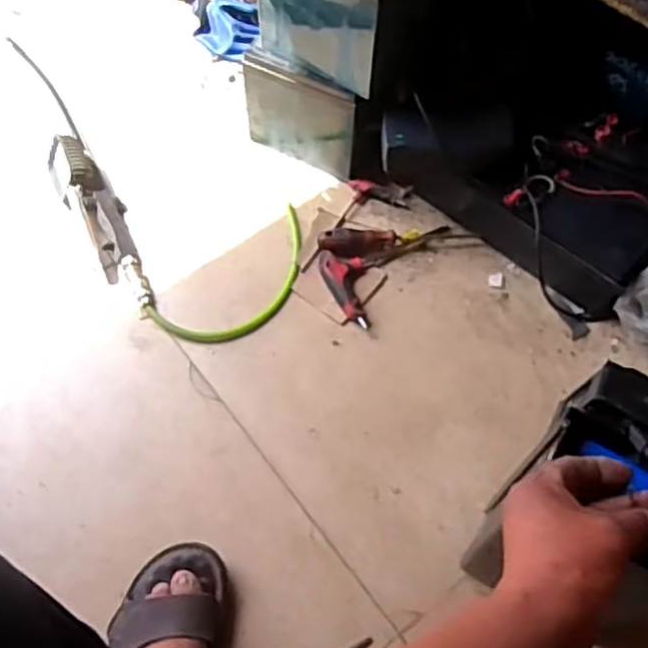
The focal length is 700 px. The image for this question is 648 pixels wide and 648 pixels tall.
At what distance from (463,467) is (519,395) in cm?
11.4

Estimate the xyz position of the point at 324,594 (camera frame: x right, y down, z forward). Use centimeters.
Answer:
(-0.1, 29.9, 78.6)

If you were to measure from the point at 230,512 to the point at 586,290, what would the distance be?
21.53 inches

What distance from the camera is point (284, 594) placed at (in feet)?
2.56

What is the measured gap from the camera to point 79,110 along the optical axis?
1.11m

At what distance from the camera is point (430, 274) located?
0.99 metres

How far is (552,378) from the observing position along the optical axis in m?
0.90

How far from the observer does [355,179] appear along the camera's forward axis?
1.04 meters

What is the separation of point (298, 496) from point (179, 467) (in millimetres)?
147

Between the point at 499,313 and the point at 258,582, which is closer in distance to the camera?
the point at 258,582

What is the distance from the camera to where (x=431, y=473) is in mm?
849

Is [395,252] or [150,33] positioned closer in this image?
[395,252]

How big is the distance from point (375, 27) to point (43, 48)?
681 mm

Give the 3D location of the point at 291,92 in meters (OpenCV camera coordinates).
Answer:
(-0.047, -0.327, 0.986)

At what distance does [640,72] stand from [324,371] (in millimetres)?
580

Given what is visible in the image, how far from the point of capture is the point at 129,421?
88.2cm

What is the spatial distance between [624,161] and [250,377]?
56.2 cm

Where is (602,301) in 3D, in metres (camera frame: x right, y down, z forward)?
(0.363, -0.030, 0.952)

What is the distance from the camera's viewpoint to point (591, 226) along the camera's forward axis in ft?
2.98

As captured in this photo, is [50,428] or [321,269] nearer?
[50,428]

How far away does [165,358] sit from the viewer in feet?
3.01

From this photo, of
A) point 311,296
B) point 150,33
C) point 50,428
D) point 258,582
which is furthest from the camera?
point 150,33

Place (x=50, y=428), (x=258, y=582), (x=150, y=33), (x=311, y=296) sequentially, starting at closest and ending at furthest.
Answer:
(x=258, y=582) < (x=50, y=428) < (x=311, y=296) < (x=150, y=33)
